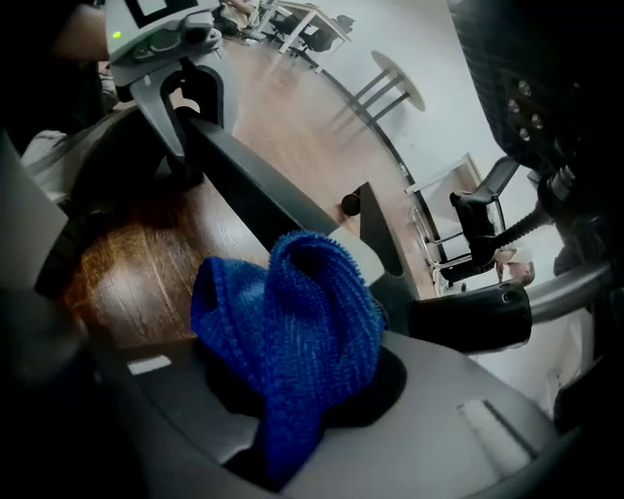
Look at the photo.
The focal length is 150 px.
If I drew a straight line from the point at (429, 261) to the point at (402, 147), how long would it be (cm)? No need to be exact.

183

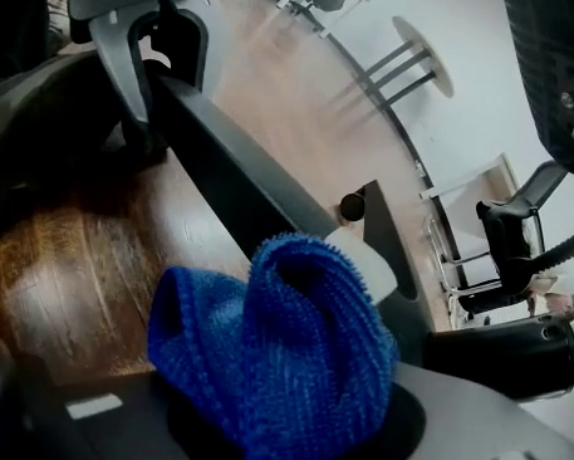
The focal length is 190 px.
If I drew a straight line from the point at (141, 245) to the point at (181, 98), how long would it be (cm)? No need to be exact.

14

